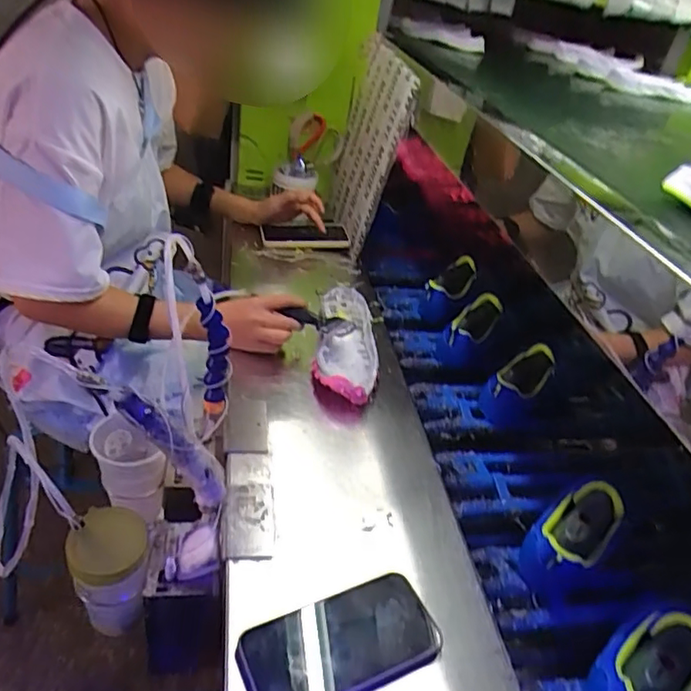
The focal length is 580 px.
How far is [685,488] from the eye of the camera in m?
0.81

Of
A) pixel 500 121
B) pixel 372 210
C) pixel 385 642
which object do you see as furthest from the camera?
pixel 500 121

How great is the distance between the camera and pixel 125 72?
0.78 metres

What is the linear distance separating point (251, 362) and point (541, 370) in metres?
0.42

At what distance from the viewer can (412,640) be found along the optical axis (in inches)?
19.55

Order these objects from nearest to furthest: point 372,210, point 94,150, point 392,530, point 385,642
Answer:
point 385,642 < point 392,530 < point 94,150 < point 372,210

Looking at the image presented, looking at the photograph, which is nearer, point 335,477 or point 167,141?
point 335,477

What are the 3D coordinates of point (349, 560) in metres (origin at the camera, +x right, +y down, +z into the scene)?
(0.004, 0.209, 0.558)

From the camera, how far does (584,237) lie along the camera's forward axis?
1.21 metres

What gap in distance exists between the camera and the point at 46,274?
72.0 cm

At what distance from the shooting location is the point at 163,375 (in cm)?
89.0

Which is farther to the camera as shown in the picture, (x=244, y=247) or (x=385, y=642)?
(x=244, y=247)

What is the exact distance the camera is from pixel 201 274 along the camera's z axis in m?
0.62

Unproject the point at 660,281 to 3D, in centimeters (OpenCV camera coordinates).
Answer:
(56.1, -11.3, 102.5)

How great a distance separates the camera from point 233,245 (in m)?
1.09

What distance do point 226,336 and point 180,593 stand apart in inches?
10.73

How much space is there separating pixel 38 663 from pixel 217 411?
83.6 centimetres

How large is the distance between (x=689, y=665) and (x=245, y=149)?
4.554ft

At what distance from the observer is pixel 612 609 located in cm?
60.5

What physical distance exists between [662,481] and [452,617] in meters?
0.47

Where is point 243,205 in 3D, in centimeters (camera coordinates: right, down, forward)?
(-21.7, -29.7, 122.0)

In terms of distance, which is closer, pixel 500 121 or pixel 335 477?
pixel 335 477

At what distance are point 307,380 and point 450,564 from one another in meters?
0.31
